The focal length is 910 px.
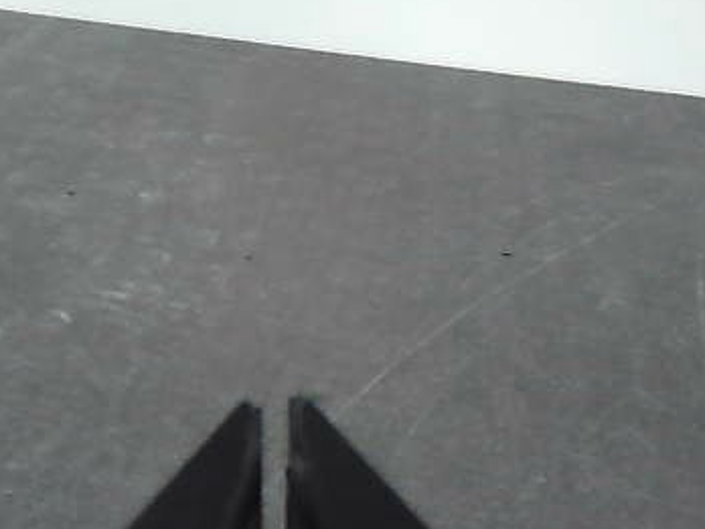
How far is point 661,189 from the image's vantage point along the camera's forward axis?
565 mm

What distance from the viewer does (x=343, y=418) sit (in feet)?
1.139

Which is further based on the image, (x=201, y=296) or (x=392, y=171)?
(x=392, y=171)

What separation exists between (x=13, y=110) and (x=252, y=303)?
245 mm

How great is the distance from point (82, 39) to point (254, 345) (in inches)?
15.51

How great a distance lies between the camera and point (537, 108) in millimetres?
665

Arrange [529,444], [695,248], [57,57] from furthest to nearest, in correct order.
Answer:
[57,57], [695,248], [529,444]

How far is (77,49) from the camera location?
2.127 ft

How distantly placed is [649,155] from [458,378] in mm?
301

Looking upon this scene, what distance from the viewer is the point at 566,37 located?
27.78 inches

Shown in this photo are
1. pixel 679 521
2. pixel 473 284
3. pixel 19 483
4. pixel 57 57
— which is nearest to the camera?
pixel 19 483

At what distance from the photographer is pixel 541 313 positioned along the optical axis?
42.9cm

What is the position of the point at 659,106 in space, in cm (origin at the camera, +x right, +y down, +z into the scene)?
(22.6, -11.8, 69.6)

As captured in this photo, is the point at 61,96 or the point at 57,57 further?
the point at 57,57

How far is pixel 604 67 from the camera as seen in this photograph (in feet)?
2.348

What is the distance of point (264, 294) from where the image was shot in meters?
0.410

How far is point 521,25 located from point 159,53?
275mm

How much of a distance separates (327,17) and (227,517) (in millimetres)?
649

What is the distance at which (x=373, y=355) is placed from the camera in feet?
1.256

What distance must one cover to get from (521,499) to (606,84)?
0.475m

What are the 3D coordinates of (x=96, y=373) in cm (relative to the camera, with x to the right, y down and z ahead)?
(-9.8, 4.2, 34.6)

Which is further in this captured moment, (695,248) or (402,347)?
(695,248)

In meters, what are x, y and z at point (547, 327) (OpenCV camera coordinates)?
(0.086, 0.028, 0.419)
